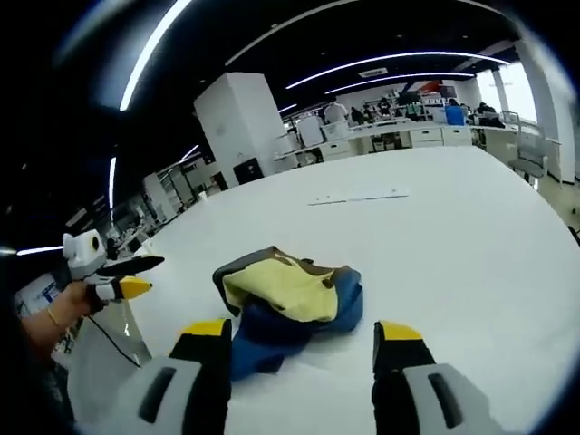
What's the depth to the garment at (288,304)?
0.19 m
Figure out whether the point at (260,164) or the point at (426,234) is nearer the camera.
The point at (426,234)
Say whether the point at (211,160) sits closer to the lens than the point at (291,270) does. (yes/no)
No
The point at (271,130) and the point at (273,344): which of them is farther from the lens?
The point at (271,130)
